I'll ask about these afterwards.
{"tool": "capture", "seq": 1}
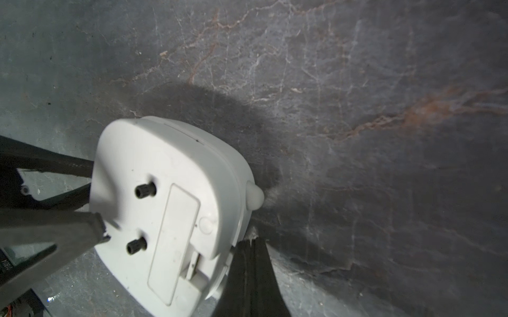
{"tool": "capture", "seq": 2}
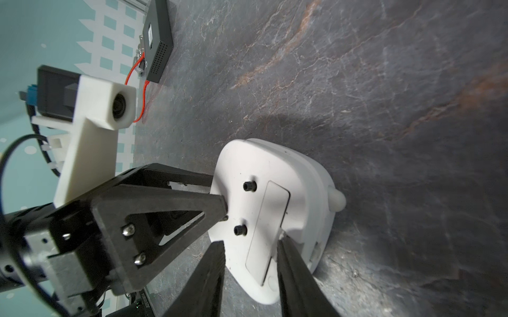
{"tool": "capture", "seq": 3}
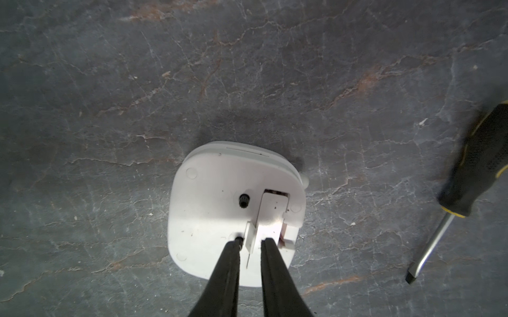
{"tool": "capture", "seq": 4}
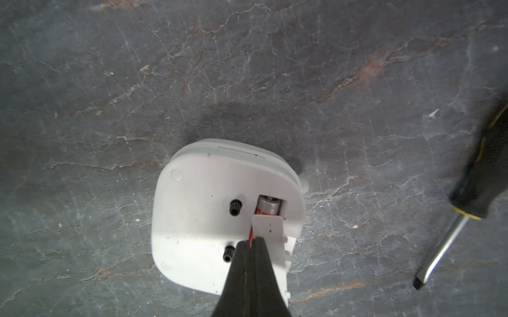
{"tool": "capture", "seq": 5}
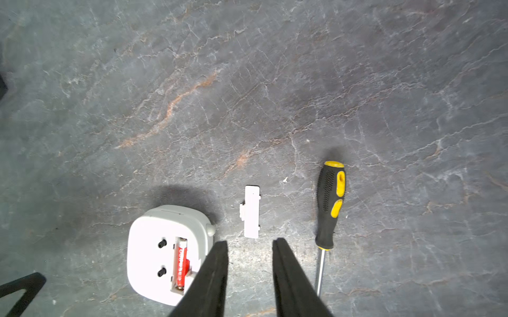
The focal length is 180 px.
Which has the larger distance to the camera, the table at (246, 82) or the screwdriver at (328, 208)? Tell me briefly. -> The table is further.
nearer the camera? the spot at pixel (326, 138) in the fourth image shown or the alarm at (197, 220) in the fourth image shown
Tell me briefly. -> Looks like the alarm at (197, 220) in the fourth image shown.
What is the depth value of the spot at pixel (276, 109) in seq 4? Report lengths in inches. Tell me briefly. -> 4.9 inches or so.
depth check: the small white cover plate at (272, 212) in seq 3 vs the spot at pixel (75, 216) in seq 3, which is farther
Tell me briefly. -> the spot at pixel (75, 216) in seq 3
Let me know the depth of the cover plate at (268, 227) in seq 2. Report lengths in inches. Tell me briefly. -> 4.3 inches from the camera.
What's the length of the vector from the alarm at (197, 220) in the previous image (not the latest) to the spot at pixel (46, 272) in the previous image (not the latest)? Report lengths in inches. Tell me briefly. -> About 7.3 inches apart.
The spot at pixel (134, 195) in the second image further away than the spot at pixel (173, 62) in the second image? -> no
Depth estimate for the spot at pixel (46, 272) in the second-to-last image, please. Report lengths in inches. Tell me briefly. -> Roughly 6.5 inches.
